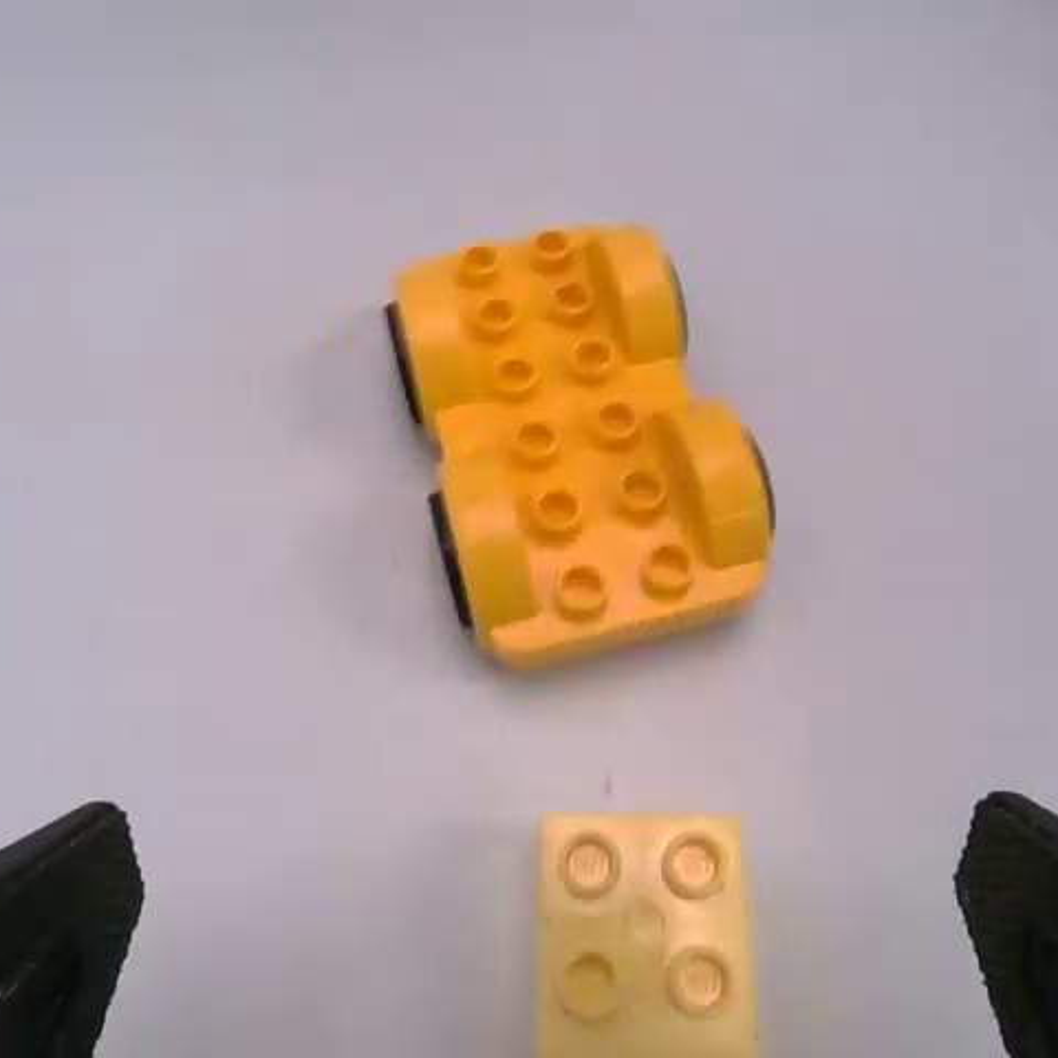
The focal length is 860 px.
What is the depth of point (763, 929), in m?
0.147
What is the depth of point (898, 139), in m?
0.237
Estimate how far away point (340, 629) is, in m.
0.173
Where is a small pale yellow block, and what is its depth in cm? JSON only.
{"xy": [646, 935], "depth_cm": 12.7}
